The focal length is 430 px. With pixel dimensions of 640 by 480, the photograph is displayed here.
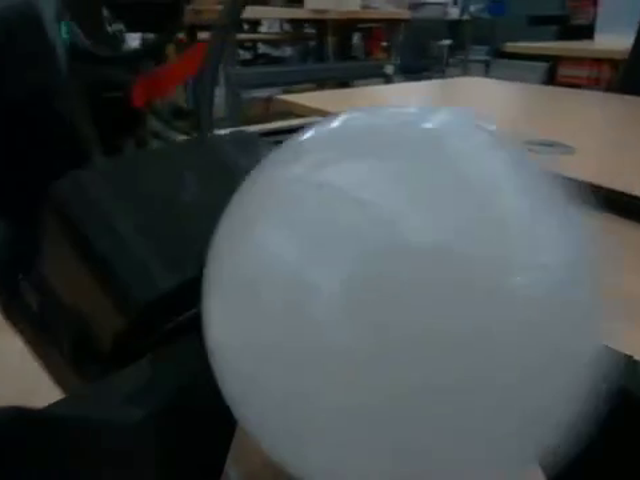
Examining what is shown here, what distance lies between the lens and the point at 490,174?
0.056 metres

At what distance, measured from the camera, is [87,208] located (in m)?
0.086

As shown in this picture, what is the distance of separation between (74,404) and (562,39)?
2.665 m

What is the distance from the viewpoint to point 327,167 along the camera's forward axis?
5.8cm

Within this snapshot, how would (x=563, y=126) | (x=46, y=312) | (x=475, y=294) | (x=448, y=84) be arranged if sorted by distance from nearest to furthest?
(x=475, y=294) → (x=46, y=312) → (x=563, y=126) → (x=448, y=84)

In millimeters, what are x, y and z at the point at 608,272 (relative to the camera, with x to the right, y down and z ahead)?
(213, 24, 312)

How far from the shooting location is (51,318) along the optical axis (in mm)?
120

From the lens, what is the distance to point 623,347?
0.791 feet

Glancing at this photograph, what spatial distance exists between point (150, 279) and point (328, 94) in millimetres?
1021

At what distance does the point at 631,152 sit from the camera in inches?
23.23

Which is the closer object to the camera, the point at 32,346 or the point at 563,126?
the point at 32,346

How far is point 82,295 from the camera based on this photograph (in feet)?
0.314

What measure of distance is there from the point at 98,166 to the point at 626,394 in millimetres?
104

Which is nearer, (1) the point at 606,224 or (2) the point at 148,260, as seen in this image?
(2) the point at 148,260

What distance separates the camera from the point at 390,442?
0.054 metres

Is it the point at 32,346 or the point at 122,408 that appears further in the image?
the point at 32,346

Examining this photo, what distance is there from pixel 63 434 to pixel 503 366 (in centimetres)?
4.9

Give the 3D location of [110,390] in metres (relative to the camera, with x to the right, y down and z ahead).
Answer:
(-0.031, 0.022, 0.065)

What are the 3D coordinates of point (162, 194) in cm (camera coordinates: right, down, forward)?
(-3.3, -1.0, 9.2)

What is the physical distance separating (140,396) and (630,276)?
35.1 centimetres

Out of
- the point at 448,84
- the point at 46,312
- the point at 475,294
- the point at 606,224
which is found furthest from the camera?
the point at 448,84

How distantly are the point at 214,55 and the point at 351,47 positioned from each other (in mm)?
2818

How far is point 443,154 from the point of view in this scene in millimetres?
56
